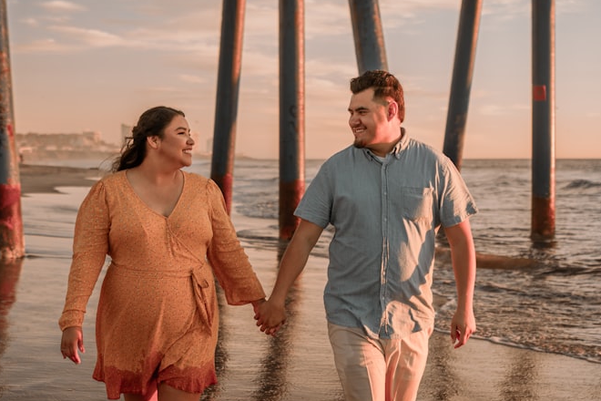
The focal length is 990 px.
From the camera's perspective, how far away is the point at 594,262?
531 inches

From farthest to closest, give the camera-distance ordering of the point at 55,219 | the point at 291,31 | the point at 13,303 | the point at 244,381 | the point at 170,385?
the point at 55,219 > the point at 291,31 > the point at 13,303 > the point at 244,381 > the point at 170,385

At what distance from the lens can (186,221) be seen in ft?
11.1

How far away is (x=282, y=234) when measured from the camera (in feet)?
46.9

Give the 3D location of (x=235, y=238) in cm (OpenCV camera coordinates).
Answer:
(-24, 14, 360)

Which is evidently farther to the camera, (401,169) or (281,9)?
(281,9)

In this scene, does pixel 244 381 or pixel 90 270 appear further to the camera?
pixel 244 381

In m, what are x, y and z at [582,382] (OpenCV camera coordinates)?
(1.63, 1.05, 5.73)

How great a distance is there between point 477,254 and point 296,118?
125 inches

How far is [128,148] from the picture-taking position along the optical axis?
3.52 metres

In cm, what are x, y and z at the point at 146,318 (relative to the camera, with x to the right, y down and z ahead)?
(-52, 39, 328)

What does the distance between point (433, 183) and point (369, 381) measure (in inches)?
29.1

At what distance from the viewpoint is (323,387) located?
5225 mm

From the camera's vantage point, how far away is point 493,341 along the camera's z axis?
698cm

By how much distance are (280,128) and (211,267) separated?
10.2 metres

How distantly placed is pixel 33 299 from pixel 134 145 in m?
4.33

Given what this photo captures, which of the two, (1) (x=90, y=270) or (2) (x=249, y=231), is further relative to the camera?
(2) (x=249, y=231)

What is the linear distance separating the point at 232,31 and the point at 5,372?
11445 mm

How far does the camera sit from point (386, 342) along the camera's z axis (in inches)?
135

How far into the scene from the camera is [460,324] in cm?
358

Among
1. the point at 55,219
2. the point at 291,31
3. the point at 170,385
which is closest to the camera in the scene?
the point at 170,385

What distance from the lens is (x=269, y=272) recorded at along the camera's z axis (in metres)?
10.3

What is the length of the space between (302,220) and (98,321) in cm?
81
